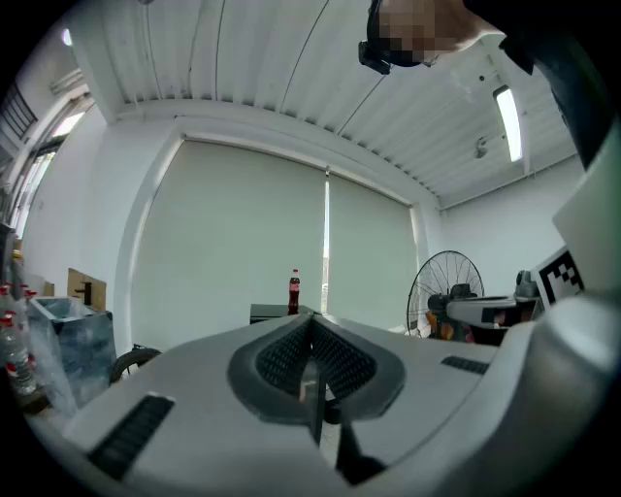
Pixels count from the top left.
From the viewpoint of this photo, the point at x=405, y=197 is 7.1 feet away.
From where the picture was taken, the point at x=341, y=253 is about 5.0 feet away.
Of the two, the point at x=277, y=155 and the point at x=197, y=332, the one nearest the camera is the point at x=197, y=332.
